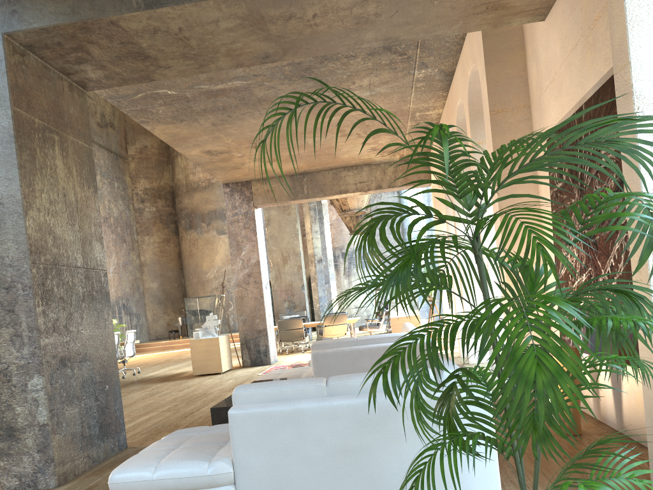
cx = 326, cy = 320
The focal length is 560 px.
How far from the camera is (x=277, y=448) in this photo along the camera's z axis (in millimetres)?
2896

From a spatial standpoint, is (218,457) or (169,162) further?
(169,162)

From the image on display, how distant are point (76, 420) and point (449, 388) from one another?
3.51 meters

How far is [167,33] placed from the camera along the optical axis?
165 inches

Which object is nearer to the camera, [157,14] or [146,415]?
[157,14]

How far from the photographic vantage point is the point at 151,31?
4.15 metres

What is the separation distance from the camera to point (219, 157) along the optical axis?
31.9ft

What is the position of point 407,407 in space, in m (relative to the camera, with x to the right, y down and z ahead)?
(0.41, 0.44, 2.82)

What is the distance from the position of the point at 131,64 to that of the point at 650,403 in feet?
14.7

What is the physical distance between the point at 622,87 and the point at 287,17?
8.48 feet

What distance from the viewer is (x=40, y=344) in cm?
404

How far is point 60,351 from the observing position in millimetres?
4273

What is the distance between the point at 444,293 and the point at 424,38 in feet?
23.1

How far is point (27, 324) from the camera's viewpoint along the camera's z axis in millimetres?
4033

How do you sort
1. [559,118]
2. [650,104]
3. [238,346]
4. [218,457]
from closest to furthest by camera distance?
[650,104] < [218,457] < [559,118] < [238,346]

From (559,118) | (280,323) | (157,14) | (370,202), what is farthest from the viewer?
(370,202)

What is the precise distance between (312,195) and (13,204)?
7910 millimetres

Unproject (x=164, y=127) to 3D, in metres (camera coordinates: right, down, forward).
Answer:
(-2.28, -2.73, 7.91)

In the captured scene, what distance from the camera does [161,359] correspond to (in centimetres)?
1728

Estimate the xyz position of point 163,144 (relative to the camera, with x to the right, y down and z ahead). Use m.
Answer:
(-7.87, -8.51, 27.06)

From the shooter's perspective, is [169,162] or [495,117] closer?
[495,117]

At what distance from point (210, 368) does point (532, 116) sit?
758 cm

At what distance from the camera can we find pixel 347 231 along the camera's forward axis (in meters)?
24.8
